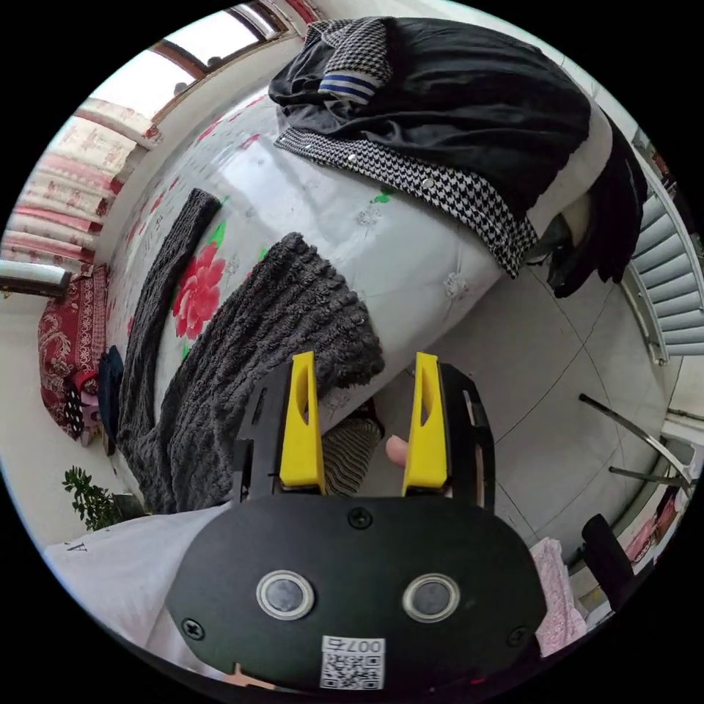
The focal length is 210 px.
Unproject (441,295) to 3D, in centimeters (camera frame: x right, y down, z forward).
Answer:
(10.5, -8.0, 22.8)

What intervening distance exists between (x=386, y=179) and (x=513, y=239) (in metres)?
0.19

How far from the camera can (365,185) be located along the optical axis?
9.24 inches

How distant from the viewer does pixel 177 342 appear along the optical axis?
0.35m

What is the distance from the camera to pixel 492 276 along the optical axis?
228mm

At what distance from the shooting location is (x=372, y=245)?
228 mm

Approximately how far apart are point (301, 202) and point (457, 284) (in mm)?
264

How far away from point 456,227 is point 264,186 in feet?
1.15

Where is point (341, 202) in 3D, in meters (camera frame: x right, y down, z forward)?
(-0.019, -0.230, 0.246)

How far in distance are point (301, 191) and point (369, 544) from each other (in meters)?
0.40

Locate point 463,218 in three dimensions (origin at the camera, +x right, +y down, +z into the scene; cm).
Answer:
(12.6, -16.7, 18.7)

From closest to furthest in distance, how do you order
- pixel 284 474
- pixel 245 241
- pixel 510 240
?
pixel 284 474, pixel 510 240, pixel 245 241

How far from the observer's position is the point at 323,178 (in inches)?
10.08

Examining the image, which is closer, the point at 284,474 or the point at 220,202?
the point at 284,474

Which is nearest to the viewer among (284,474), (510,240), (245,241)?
(284,474)

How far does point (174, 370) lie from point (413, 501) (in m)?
0.51

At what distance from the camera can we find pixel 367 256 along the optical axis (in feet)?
0.76

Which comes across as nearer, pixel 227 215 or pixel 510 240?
pixel 510 240

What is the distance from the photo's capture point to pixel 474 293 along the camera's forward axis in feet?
0.79

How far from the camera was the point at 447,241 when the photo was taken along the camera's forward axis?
0.685 ft

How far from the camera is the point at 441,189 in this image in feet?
0.59

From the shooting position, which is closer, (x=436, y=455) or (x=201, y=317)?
(x=436, y=455)
